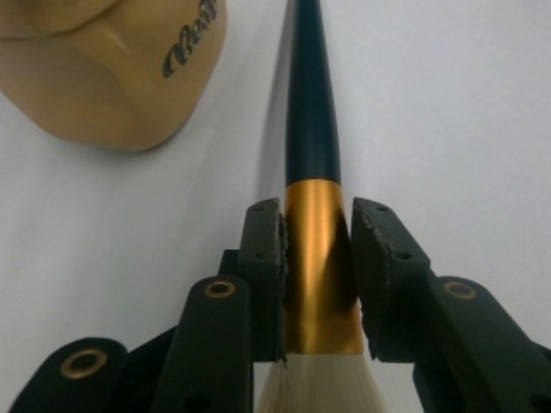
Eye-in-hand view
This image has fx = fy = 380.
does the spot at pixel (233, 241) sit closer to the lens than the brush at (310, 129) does No
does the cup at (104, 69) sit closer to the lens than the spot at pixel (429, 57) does Yes
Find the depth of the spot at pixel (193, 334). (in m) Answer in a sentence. Along the camera's viewing axis, the spot at pixel (193, 334) is 0.059 meters out.
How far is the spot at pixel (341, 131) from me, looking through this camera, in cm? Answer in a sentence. The spot at pixel (341, 131) lies at roughly 14.0 centimeters from the camera.
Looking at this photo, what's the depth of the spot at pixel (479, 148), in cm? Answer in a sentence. Looking through the camera, the spot at pixel (479, 148) is about 13.7 centimeters away.
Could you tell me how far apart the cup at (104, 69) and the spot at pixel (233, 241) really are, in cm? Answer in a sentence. The distance of the cup at (104, 69) from the spot at pixel (233, 241) is about 6.7 centimeters.
